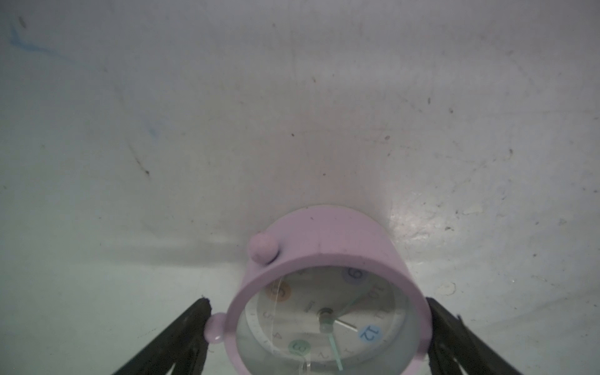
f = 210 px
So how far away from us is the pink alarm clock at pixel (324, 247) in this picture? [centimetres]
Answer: Its depth is about 7.2 cm.
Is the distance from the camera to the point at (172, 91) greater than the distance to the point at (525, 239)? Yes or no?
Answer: No.
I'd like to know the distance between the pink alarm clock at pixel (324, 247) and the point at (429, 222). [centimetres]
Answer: It's about 6.2 cm.
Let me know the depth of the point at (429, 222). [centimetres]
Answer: Somewhere near 10.3 cm.
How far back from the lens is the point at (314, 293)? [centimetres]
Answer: The depth is 9.1 cm.
